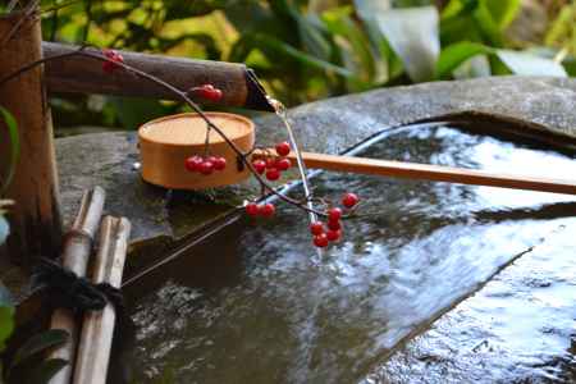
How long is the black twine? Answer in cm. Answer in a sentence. The overall length of the black twine works out to 7.0 cm.
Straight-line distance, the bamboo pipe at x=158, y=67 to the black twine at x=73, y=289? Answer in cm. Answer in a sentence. The direct distance between the bamboo pipe at x=158, y=67 and the black twine at x=73, y=289 works out to 20.2 cm.
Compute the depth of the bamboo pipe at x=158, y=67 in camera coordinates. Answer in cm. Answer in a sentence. Seen from the camera, the bamboo pipe at x=158, y=67 lies at a depth of 89.8 cm.
